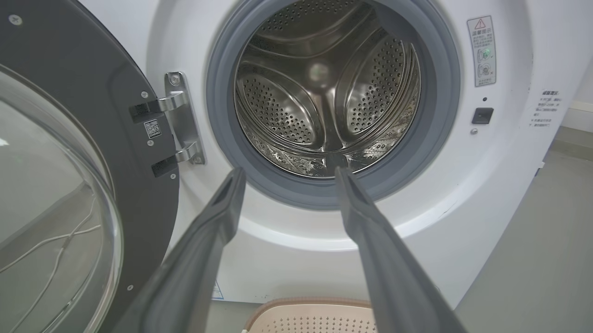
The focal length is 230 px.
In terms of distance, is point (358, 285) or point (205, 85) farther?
point (358, 285)

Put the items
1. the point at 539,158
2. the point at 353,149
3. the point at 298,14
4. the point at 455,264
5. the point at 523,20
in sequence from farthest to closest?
the point at 353,149 > the point at 298,14 > the point at 455,264 > the point at 539,158 > the point at 523,20

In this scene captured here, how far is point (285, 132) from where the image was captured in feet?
2.495

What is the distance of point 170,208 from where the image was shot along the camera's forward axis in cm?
32.3

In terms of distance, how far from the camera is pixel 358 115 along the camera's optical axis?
0.708 metres

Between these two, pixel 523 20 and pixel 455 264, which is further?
pixel 455 264

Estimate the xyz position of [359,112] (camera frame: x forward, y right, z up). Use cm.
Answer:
(70.4, 19.7, 15.2)

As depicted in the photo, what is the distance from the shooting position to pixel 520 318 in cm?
49.6

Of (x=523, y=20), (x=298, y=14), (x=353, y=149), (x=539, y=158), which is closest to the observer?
(x=523, y=20)

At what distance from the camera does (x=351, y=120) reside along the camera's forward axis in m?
0.716

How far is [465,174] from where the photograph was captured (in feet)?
1.130

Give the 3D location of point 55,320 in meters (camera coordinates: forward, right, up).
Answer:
(0.224, -0.253, -0.169)

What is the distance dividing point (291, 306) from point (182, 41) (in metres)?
0.472

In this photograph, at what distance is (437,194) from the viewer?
0.369 m

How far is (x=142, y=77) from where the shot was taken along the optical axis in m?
0.256

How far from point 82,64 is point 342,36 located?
0.559 m

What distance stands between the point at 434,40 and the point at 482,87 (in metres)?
0.093

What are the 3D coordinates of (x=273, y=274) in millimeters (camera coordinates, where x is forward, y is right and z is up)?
(478, -45, -238)

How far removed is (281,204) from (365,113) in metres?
0.443

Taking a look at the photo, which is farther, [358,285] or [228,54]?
[358,285]

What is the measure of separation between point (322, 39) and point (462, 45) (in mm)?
407

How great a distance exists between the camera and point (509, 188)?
33.1cm

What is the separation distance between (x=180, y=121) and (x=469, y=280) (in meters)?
0.612
